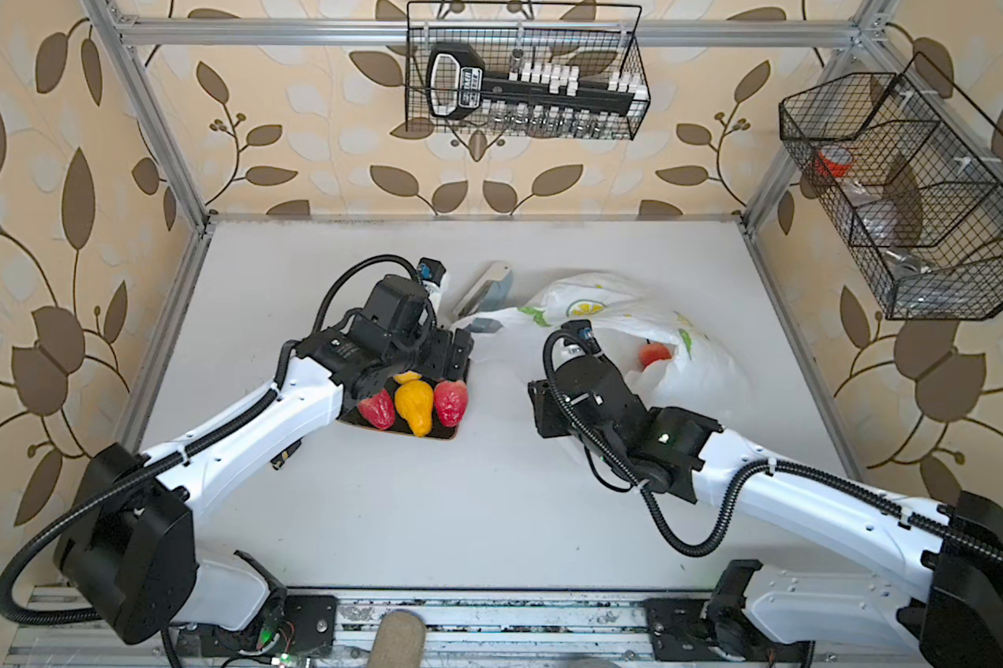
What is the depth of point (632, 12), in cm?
89.7
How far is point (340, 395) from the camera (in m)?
0.57
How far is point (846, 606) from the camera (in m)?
0.53
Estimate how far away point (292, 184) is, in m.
1.20
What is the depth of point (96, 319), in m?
0.93
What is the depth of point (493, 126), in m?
0.90
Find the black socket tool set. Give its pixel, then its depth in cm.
(554, 97), 84.1 cm
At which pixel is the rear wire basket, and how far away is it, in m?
(460, 80), 0.850 m
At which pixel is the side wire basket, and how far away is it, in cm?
(944, 219), 74.1 cm
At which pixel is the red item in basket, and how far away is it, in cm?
(833, 161), 89.4 cm
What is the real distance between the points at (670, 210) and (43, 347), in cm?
116.0
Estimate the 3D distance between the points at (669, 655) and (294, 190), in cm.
100.0
